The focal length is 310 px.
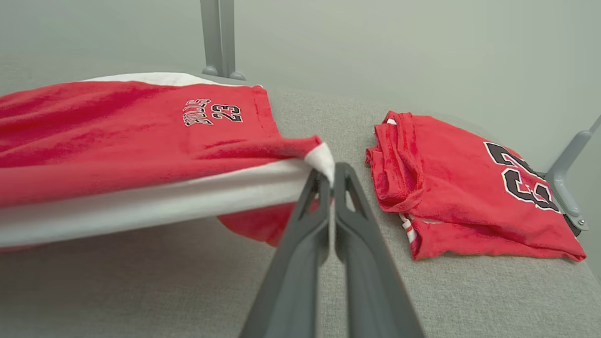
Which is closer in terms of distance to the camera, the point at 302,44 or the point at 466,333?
the point at 466,333

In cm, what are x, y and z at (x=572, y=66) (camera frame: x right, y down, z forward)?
(62.5, -23.5, 64.6)

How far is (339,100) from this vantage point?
17.94 inches

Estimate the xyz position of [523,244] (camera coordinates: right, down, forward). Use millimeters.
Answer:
(212, 72, 283)

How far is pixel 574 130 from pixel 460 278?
78.8 cm

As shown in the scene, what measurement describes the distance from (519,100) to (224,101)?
2.380ft

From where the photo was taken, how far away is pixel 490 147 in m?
0.361

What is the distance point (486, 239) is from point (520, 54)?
0.592 meters

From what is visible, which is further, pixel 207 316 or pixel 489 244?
pixel 489 244

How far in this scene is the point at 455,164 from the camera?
1.067ft

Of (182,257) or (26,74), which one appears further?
(26,74)

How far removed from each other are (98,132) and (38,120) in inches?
1.88

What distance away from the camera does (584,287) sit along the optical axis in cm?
26.9

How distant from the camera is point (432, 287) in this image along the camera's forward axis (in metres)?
0.248

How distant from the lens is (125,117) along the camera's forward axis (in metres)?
0.328

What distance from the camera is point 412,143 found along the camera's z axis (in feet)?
1.091

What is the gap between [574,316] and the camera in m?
0.245
